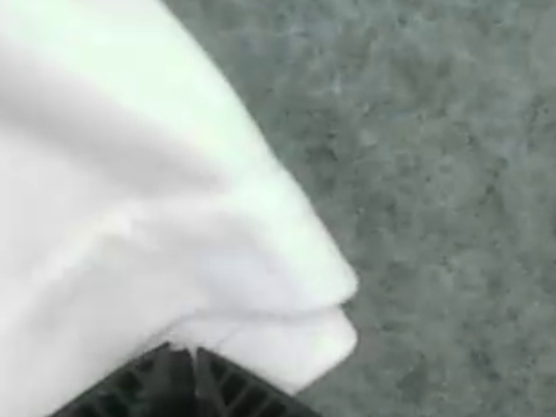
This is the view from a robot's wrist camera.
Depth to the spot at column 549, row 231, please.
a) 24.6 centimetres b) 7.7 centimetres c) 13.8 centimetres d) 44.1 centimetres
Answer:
c) 13.8 centimetres
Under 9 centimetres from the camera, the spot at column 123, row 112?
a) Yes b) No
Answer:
b) No
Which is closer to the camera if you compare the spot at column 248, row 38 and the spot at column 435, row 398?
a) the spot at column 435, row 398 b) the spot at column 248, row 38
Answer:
b) the spot at column 248, row 38
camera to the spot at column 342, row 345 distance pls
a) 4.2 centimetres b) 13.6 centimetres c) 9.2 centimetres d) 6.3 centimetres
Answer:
b) 13.6 centimetres
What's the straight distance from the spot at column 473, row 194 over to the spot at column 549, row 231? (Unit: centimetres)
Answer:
1.5 centimetres
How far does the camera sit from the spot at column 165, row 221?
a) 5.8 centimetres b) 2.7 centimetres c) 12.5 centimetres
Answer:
c) 12.5 centimetres
